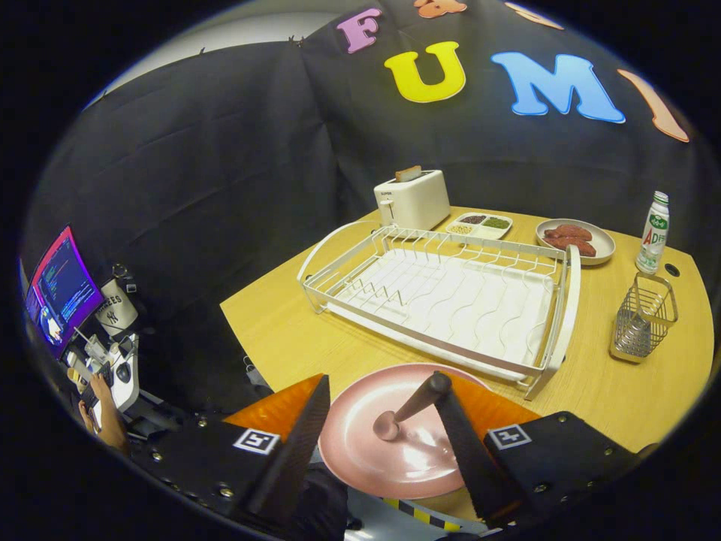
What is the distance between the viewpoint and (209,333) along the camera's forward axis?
876 mm

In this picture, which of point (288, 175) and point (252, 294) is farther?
point (288, 175)

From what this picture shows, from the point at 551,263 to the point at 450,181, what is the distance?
0.509 m

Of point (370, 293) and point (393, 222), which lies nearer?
point (370, 293)

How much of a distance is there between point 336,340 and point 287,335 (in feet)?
0.316

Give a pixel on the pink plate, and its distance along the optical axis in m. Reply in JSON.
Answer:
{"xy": [375, 459], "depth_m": 0.173}

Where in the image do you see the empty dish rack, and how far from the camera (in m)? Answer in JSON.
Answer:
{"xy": [442, 300], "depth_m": 0.369}

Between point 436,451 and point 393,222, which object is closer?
point 436,451

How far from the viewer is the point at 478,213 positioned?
0.654m

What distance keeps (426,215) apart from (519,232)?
25.0 cm

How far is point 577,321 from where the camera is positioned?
24.1 centimetres

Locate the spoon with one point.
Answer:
(405,410)

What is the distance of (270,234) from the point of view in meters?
0.970

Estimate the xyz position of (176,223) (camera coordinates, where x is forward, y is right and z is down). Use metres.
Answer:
(0.700, -0.680, -0.203)

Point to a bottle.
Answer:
(653,233)

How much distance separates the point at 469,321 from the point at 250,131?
1022mm

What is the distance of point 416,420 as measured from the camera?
0.203 metres

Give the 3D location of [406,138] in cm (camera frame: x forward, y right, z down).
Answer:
(76.7, 15.4, -55.4)

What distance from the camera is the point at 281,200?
954mm

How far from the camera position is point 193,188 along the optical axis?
701mm

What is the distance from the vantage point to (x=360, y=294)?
44.8 centimetres
